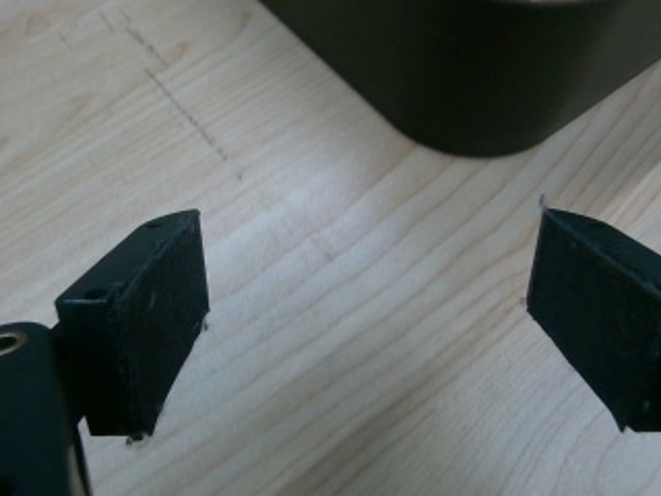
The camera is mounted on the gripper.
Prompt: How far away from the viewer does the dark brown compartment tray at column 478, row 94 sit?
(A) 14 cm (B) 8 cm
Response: A

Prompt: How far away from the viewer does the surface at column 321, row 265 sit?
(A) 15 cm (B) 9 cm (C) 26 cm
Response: A

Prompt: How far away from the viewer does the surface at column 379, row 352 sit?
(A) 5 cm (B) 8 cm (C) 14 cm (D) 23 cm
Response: C

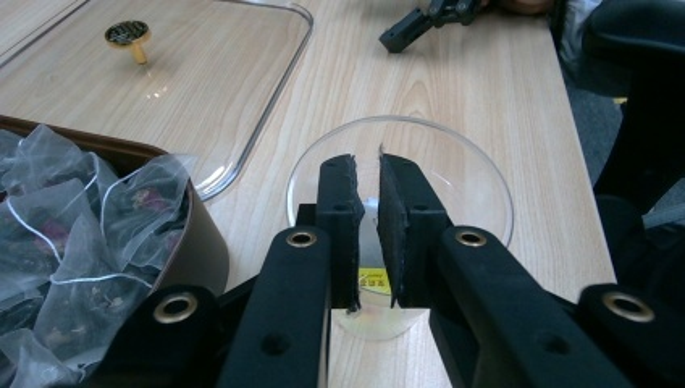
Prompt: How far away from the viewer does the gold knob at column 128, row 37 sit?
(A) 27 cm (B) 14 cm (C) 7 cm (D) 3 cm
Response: A

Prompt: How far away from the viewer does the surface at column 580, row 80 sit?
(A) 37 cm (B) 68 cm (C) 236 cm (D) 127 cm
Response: A

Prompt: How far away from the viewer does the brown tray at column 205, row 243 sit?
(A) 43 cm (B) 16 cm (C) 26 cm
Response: B

